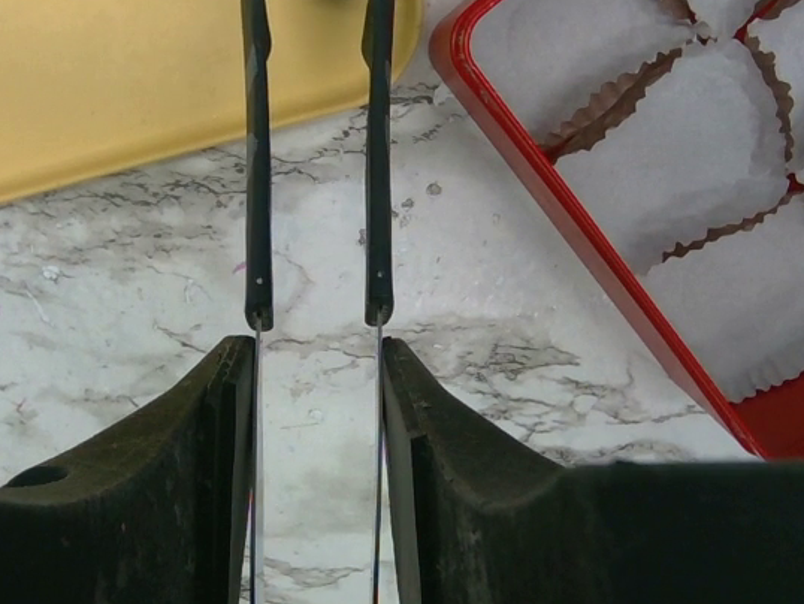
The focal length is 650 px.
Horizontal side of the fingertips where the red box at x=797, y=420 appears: right
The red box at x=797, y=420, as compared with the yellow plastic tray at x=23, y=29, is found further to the right in the image.
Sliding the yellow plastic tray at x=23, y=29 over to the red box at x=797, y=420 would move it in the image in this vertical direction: down.
